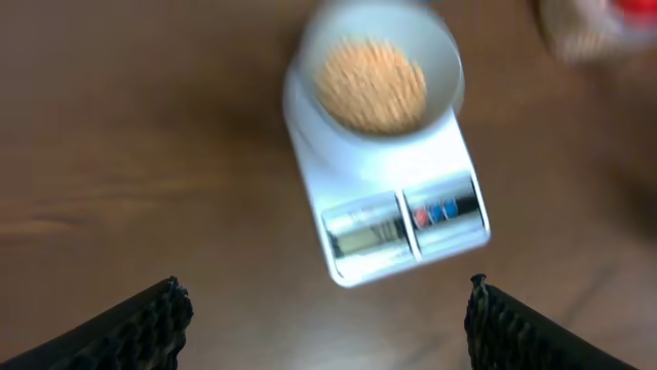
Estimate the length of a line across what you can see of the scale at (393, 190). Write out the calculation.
True span: about 12.9 cm
Edge pixels: (297, 158), (454, 113)
Span in pixels = sqrt((454 - 297)^2 + (158 - 113)^2) = 163 px
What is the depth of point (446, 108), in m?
0.257
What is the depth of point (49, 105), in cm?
29.0
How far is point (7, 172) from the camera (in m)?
0.275
